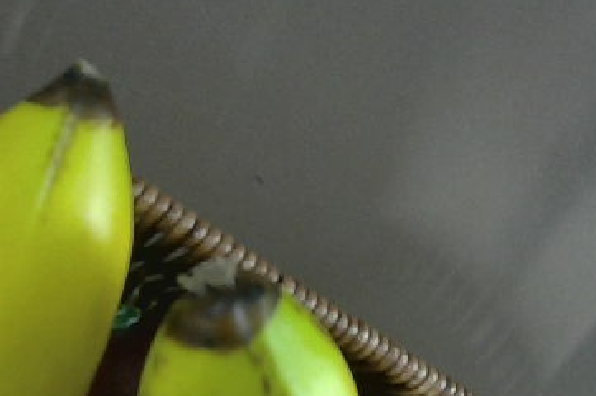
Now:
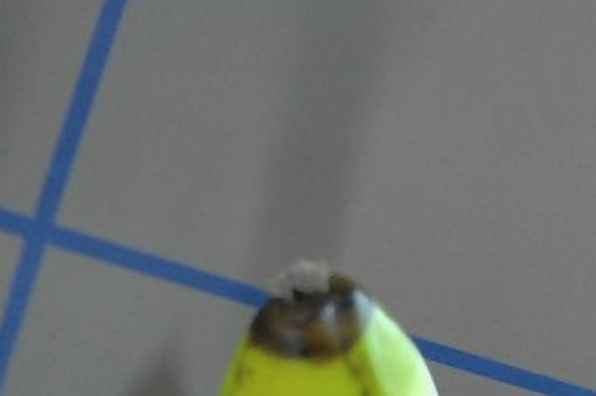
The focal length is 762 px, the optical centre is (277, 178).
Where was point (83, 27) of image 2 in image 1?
out of view
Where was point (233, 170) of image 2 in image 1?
out of view
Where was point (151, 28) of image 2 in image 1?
out of view
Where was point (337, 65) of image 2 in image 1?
out of view
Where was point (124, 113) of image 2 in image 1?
out of view
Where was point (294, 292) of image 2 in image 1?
on the gripper
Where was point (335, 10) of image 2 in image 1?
out of view
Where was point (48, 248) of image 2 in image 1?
out of view
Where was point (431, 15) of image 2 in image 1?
out of view
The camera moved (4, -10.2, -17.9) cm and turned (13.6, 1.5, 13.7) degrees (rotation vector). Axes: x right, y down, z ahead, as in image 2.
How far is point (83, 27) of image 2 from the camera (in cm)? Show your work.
Same point in image 1: out of view, so can't triangulate
Depth: about 36.2 cm
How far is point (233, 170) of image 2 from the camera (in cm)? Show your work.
Same point in image 1: out of view, so can't triangulate
Depth: about 38.0 cm
